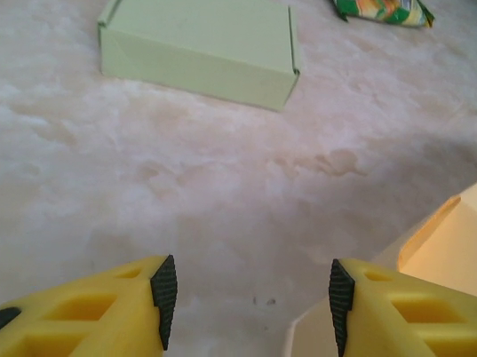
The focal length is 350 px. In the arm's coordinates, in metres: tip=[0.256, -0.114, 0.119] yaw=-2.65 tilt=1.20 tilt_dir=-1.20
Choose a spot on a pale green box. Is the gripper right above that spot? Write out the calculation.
Pale green box: pixel (174, 30)
Spot straight below the gripper: (185, 353)
Gap right in the picture ~ -0.043 m
Gap up in the picture ~ 0.201 m
Picture right, in the arm's axes = (cos(yaw), sin(yaw)) = (cos(-2.65), sin(-2.65)) = (-0.882, -0.472)
Picture up, in the arm's axes = (-sin(yaw), cos(yaw)) = (0.472, -0.882)
Move = gap right * picture right + gap up * picture up = -0.043 * (-0.882, -0.472) + 0.201 * (0.472, -0.882) = (0.133, -0.157) m
Goal = tip + move = (0.256, -0.114) + (0.133, -0.157) = (0.389, -0.271) m
Distance to move = sqrt(0.133**2 + (-0.157)**2) = 0.206 m
Lined up (within 0.02 m)? 0.206 >= 0.02, so no
